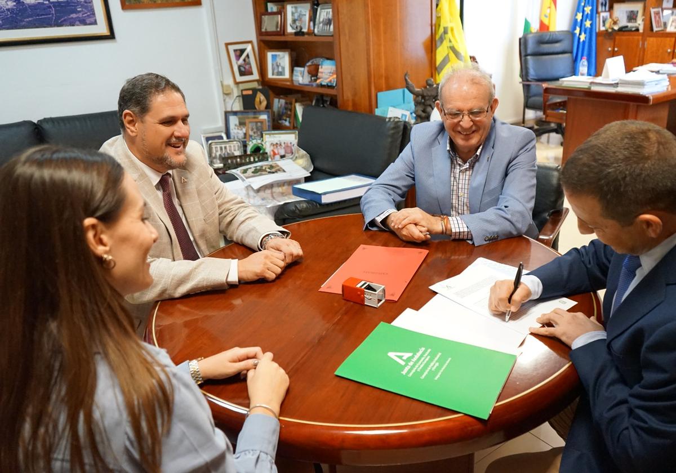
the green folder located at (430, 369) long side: 294 millimetres
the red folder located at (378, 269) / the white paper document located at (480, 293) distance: 260 millimetres
